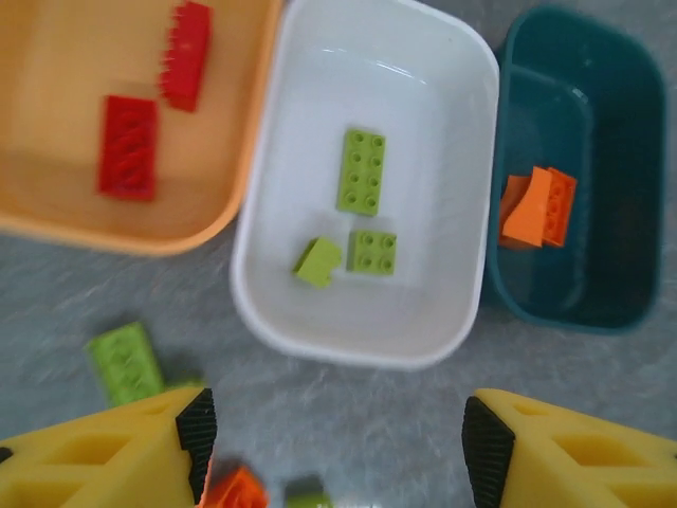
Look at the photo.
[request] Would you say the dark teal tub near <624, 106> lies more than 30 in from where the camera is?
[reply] no
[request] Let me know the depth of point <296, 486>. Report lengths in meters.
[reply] 0.30
